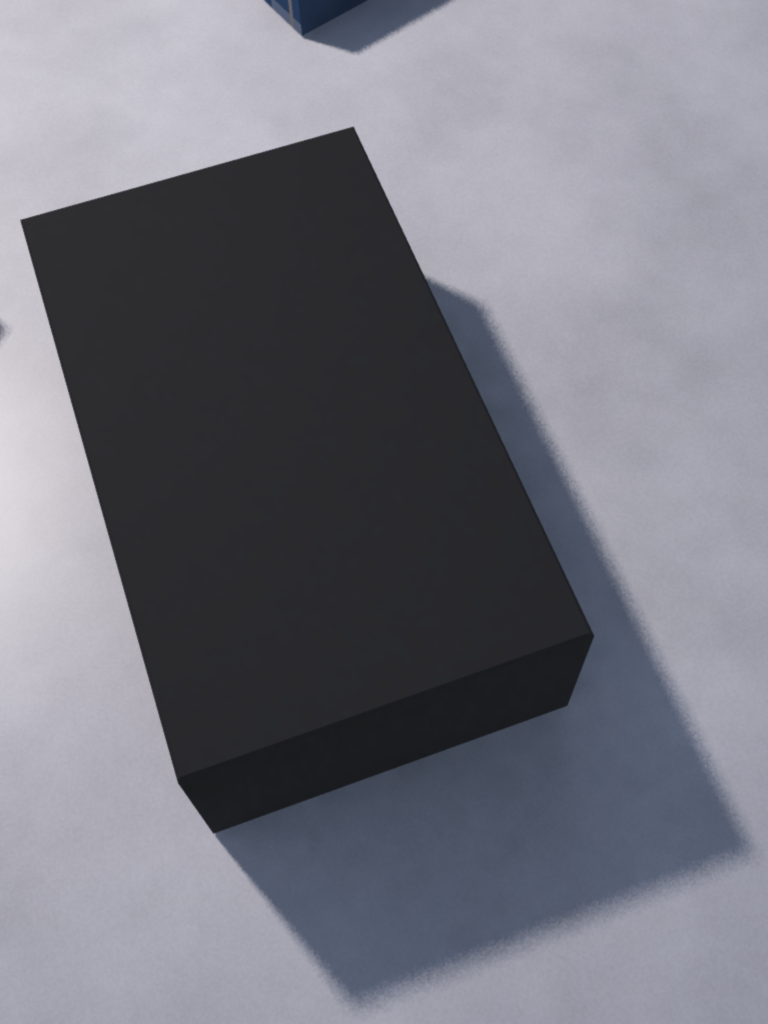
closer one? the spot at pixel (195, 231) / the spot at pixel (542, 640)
The spot at pixel (542, 640).
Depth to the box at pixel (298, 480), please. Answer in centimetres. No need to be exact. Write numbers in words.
Twenty-six centimetres.
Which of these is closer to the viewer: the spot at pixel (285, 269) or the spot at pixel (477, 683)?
The spot at pixel (477, 683).
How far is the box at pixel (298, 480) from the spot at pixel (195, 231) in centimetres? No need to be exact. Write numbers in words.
Eight centimetres.
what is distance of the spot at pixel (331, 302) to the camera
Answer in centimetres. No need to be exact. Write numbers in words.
Twenty-nine centimetres.
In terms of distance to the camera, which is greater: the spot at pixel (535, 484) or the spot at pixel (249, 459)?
The spot at pixel (535, 484).
